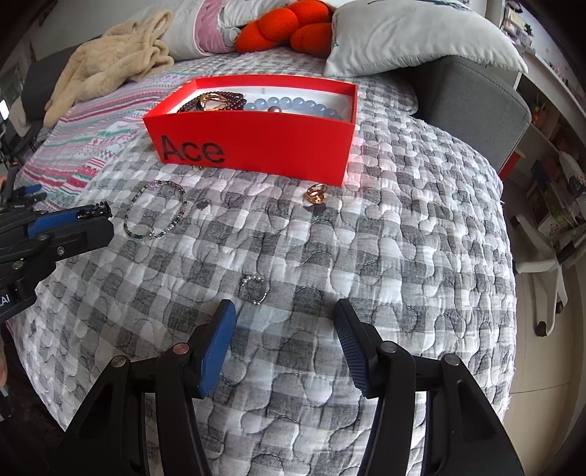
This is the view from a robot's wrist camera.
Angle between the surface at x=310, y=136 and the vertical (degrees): 2°
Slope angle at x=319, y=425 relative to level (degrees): 0°
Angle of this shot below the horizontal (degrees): 57°
